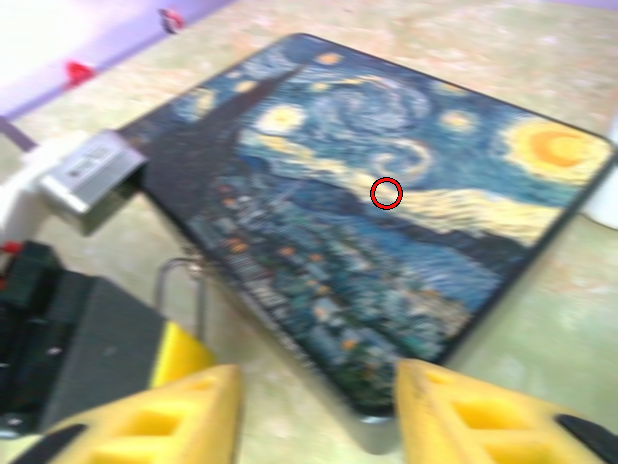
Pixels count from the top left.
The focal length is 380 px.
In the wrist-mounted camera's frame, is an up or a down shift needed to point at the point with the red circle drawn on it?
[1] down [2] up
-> 2
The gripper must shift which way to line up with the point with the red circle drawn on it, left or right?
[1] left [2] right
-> 2
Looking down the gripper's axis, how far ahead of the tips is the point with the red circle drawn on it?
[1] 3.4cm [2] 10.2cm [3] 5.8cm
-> 2
